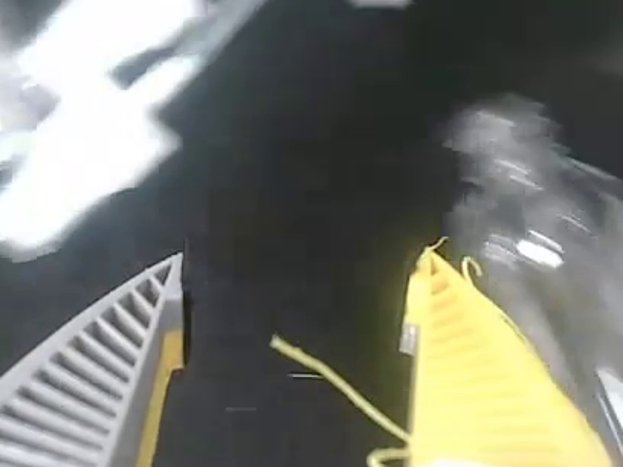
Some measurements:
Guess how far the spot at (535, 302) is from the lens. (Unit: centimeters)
~17.5 cm

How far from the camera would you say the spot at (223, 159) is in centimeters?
~17.8 cm

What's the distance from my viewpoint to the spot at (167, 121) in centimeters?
~17.9 cm

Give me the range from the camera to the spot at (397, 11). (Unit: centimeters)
~18.1 cm

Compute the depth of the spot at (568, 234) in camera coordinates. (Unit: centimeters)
~17.6 cm

